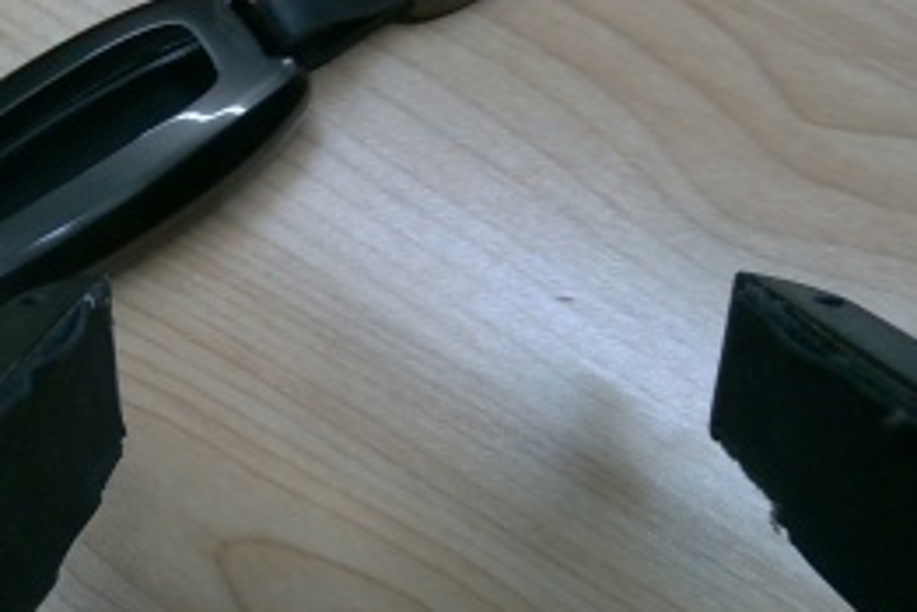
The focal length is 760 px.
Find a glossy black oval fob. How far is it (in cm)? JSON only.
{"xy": [106, 138], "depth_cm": 12.9}
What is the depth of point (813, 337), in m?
0.077
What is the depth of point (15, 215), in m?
0.128
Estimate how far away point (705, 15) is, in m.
0.146
